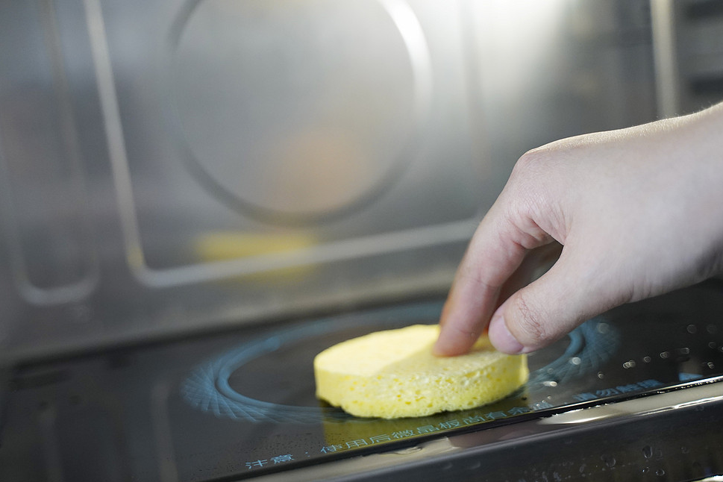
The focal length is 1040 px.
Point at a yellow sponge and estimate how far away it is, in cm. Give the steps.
Position in the image: (413, 374)
Edges: (315, 374), (527, 374)
Span in pixels = 527 - 315 = 212 px
Physical span ≈ 8.0 cm
Depth = focal length × physical span / span in pixels = 1040 × 8.0 / 212 = 39.2 cm
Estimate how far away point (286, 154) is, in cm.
55.1
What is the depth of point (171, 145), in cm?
53.7
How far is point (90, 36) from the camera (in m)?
0.519
